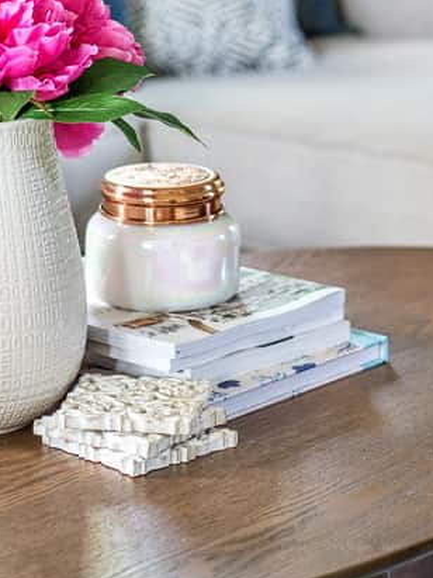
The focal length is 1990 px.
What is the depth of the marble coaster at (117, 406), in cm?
139.8
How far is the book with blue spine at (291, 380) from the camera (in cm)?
152.5
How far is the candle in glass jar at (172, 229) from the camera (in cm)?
155.1
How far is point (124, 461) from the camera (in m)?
1.38
